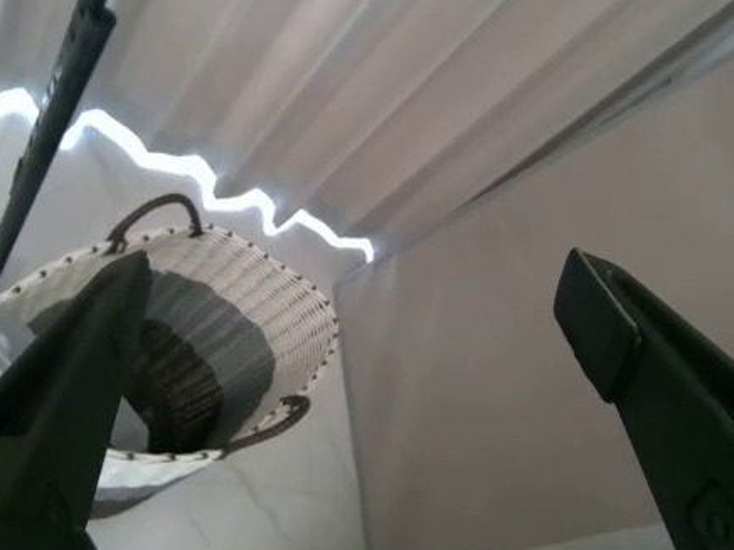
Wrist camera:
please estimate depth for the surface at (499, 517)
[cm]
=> I'd estimate 107.9 centimetres.
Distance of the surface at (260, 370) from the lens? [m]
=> Estimated at 0.975 metres.
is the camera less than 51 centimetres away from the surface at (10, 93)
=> no
